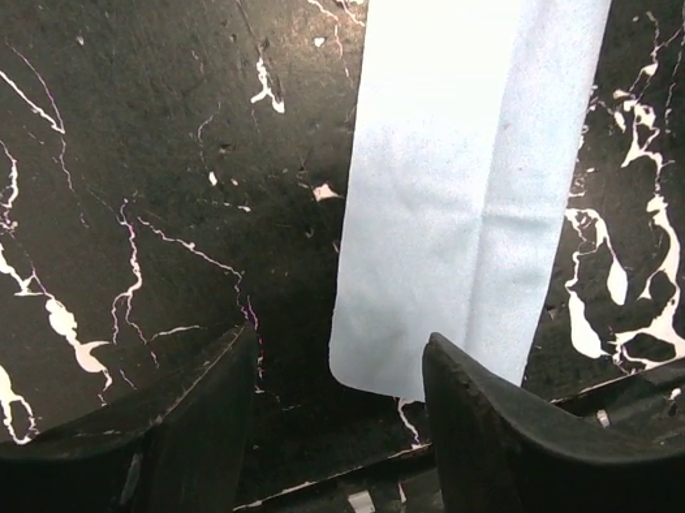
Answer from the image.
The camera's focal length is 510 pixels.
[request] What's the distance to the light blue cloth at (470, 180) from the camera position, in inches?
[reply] Somewhere near 6.2 in.
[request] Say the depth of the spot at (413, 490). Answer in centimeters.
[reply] 18.7 cm from the camera.
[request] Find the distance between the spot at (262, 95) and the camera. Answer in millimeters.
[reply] Its depth is about 151 mm.
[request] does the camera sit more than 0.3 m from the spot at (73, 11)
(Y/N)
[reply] N
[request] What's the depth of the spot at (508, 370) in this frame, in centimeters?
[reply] It's about 17.0 cm away.
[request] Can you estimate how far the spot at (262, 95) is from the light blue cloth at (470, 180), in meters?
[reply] My estimate is 0.067 m.
